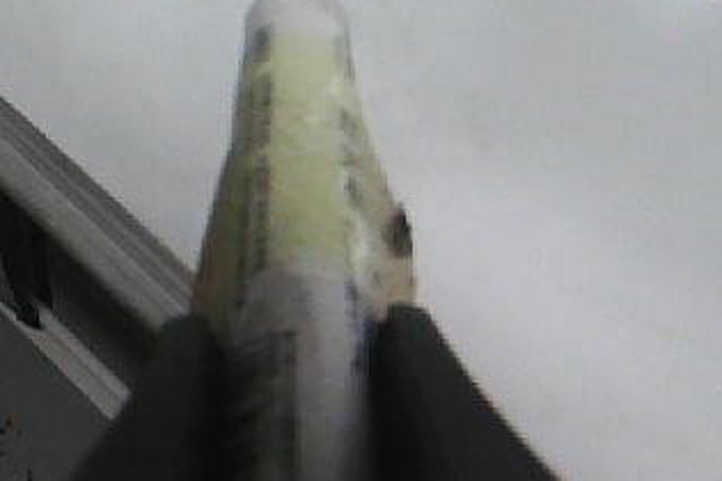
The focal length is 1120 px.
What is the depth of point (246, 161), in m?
0.13
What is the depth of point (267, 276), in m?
0.11
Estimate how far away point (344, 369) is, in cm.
10.5
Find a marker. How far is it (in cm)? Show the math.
Pixel: (305, 246)
Opposite edges: (195, 302), (390, 302)
Apparent span = 390 - 195 = 195 px
Physical span ≈ 2.1 cm
Distance = focal length · physical span / apparent span = 1120 · 2.1 / 195 = 12.1 cm
